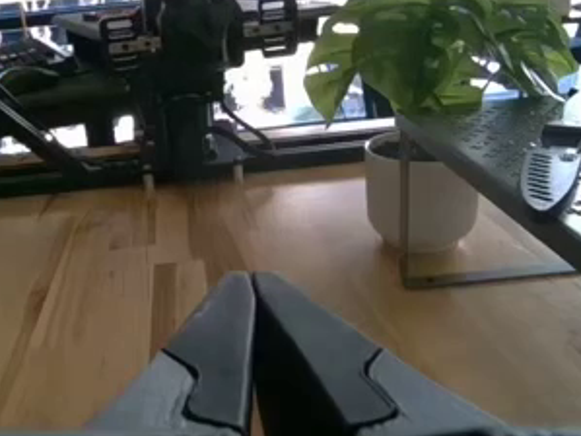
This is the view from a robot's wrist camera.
Please determine whether the spot at (x=121, y=304) is closer to the camera than the spot at (x=90, y=386). Return a boolean.
=> False
Verify: the spot at (x=37, y=139) has smaller depth from the camera than the spot at (x=348, y=409). Return a boolean.
=> False
From the camera, how far is the spot at (x=428, y=45) (cm)? Leave out the unit.
=> 42.8
Report the depth value at the spot at (x=531, y=108). (Unit: cm) Leave out the unit.
=> 41.3
